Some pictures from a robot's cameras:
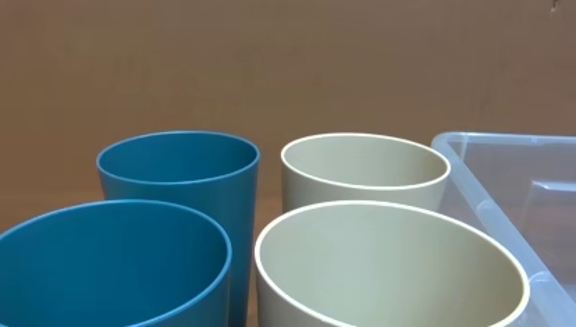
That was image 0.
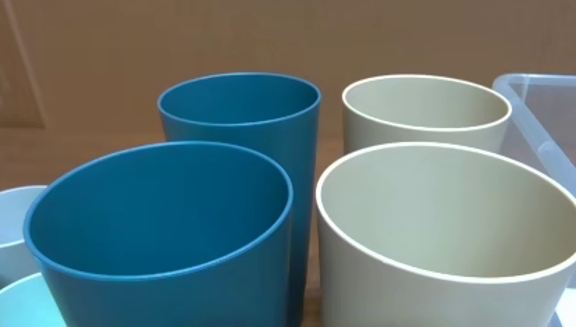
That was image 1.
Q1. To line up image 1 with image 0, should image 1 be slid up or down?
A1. Down

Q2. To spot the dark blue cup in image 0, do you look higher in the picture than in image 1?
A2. No

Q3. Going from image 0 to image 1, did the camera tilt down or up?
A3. Down

